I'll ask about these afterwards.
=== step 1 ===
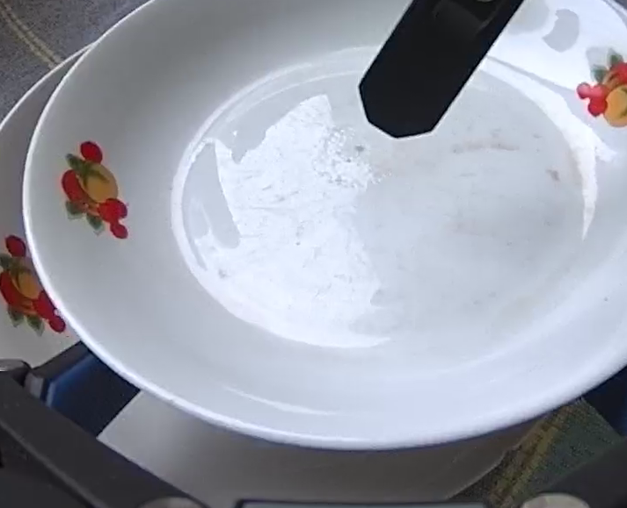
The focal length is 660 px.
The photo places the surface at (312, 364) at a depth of six inches.
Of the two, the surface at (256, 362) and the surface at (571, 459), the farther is the surface at (571, 459).
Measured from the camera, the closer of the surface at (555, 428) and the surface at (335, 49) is the surface at (555, 428).
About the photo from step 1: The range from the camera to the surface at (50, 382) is four inches.
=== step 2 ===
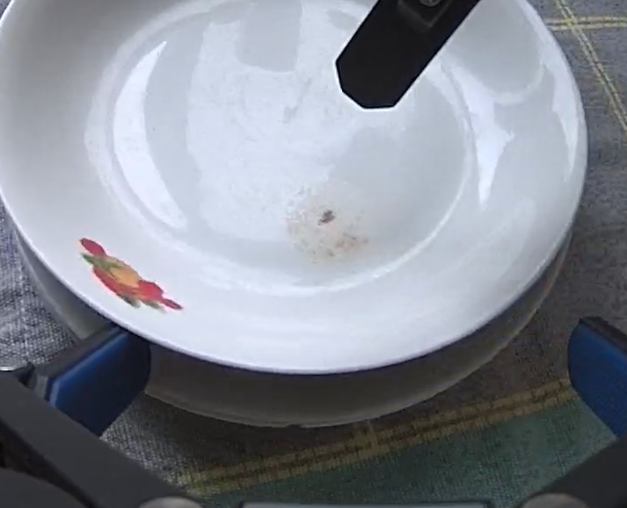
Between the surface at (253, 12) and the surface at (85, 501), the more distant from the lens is the surface at (253, 12).
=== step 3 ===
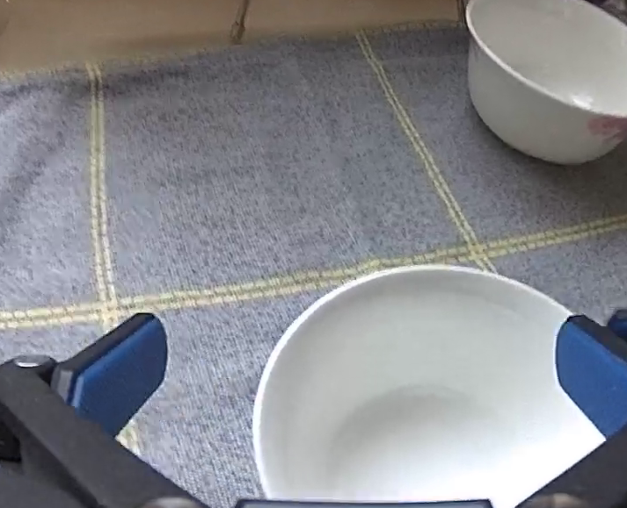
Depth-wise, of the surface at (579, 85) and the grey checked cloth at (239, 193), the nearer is the grey checked cloth at (239, 193).
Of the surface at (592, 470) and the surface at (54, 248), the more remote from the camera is the surface at (54, 248).
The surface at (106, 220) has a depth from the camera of ten inches.
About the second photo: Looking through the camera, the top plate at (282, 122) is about eight inches away.
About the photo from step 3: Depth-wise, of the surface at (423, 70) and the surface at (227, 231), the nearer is the surface at (227, 231).
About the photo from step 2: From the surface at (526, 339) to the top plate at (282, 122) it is four inches.
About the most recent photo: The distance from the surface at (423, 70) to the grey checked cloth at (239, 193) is six inches.
